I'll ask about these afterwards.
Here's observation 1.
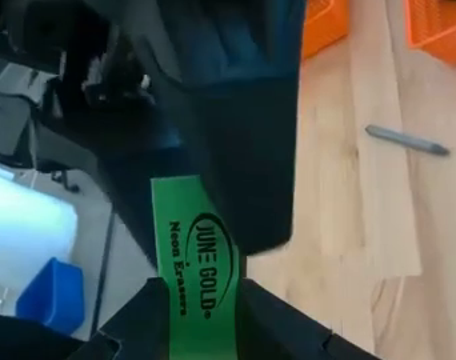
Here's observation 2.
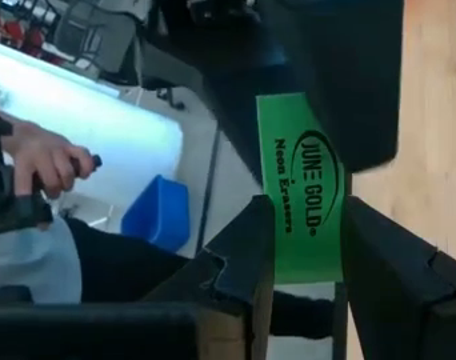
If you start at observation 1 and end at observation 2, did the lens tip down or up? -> Down
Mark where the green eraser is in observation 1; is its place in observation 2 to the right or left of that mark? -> Right
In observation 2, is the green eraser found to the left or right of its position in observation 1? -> Right
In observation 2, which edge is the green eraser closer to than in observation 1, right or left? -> Right
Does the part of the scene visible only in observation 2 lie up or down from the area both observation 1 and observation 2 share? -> Down
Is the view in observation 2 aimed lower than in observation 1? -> Yes
